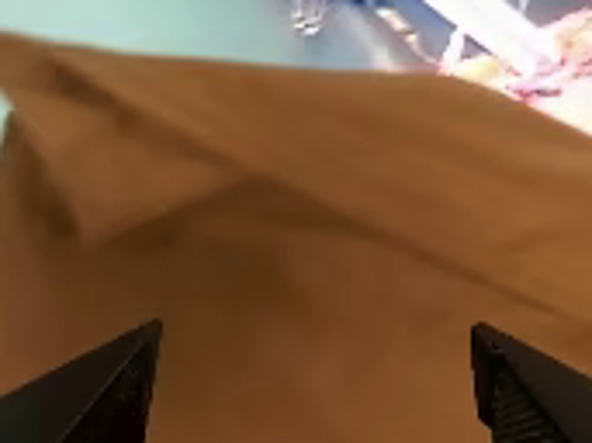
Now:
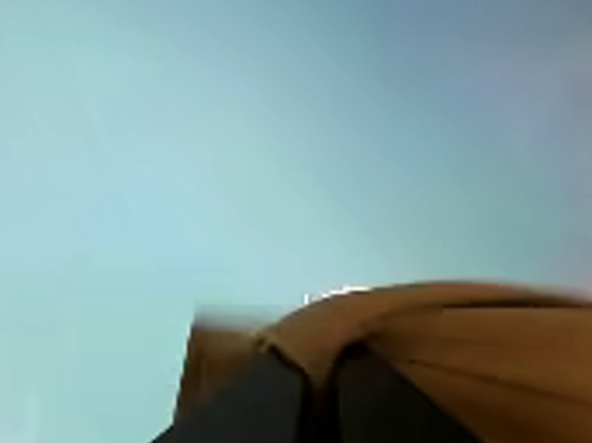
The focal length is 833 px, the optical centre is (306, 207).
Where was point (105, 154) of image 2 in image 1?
out of view
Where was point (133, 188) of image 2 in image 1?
out of view
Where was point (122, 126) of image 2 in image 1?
out of view
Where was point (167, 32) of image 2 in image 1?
out of view
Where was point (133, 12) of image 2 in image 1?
out of view
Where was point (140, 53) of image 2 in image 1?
out of view
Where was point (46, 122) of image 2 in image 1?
out of view
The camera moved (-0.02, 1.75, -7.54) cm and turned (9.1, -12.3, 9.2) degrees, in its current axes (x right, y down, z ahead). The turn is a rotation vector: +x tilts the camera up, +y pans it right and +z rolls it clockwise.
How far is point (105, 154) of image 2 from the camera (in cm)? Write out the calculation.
Same point in image 1: out of view, so can't triangulate
Depth ≈ 36.1 cm
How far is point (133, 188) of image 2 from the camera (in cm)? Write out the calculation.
Same point in image 1: out of view, so can't triangulate
Depth ≈ 36.1 cm
